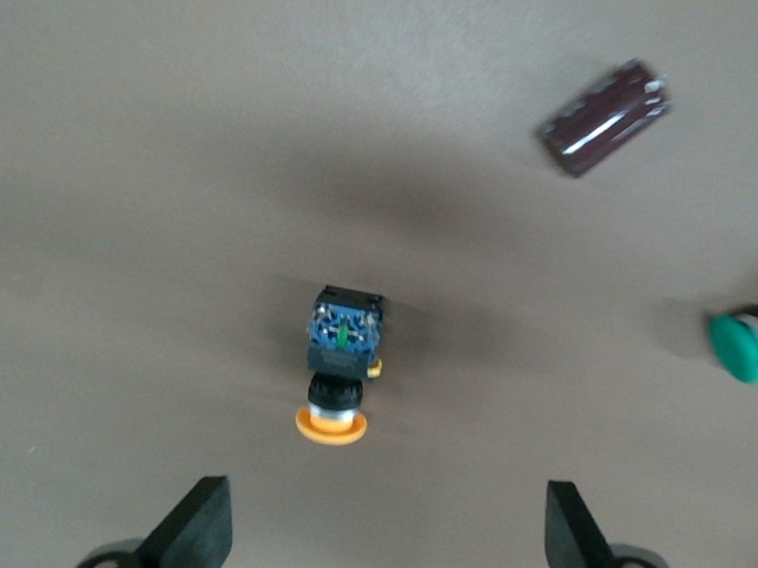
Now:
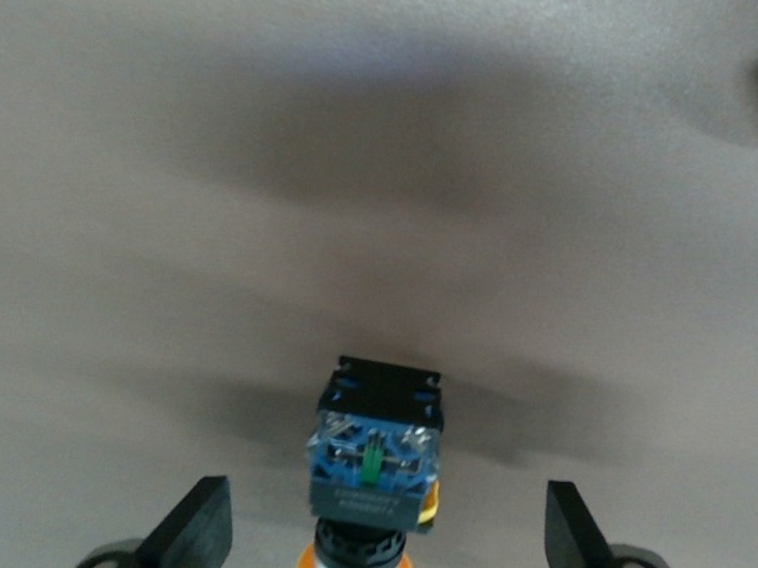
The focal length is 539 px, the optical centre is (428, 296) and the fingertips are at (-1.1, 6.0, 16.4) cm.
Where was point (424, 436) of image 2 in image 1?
[371, 320]
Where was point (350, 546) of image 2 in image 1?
[329, 390]
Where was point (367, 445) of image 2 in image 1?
[339, 324]
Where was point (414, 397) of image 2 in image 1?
[366, 300]
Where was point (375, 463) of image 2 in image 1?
[344, 335]
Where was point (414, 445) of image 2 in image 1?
[366, 325]
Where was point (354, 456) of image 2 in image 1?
[332, 331]
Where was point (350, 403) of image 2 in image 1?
[330, 299]
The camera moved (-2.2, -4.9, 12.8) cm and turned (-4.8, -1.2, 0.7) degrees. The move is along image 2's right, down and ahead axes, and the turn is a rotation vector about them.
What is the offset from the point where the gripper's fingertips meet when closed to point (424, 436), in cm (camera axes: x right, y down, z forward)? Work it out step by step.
Match in image 1: (371, 320)
Lens distortion: small
Without the rotation = (371, 320) rotated by (4.8, 1.2, -0.7) degrees = (382, 275)
Shift in y = 275 - 436 = -161 px
Pixels from centre = 275 - 296 = -21 px
Depth = (focal length × move down - pixels from centre × move ahead) / shift = (539 × (-4.9) - (-21) × 12.8) / (-161) = (-2641.1 - (-268.8)) / (-161) = -2372.3 / (-161) = 14.7 cm
Right of the camera = (x - centre x) × depth / focal length = (424 - 428) × 14.7 / 539 = -0.1 cm
Down from the camera = (y - centre y) × depth / focal length = (436 - 296) × 14.7 / 539 = 3.8 cm
From the fingertips = (right, down, depth) - fingertips = (-0.1, 3.8, 14.7) - (-1.1, 6.0, 16.4) = (1.0, -2.2, -1.7) cm
Between the fingers? no
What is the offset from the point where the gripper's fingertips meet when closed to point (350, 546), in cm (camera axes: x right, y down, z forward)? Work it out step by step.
Match in image 1: (329, 390)
Lens distortion: small
Without the rotation = (329, 390) rotated by (4.8, 1.2, -0.7) degrees = (343, 345)
Shift in y = 345 - 546 = -201 px
Pixels from centre = 345 - 296 = 49 px
Depth = (focal length × move down - pixels from centre × move ahead) / shift = (539 × (-4.9) - 49 × 12.8) / (-201) = (-2641.1 - 627.2) / (-201) = -3268.3 / (-201) = 16.3 cm
Right of the camera = (x - centre x) × depth / focal length = (350 - 428) × 16.3 / 539 = -2.4 cm
Down from the camera = (y - centre y) × depth / focal length = (546 - 296) × 16.3 / 539 = 7.6 cm
From the fingertips = (right, down, depth) - fingertips = (-2.4, 7.6, 16.3) - (-1.1, 6.0, 16.4) = (-1.3, 1.6, -0.1) cm
Between the fingers? maybe
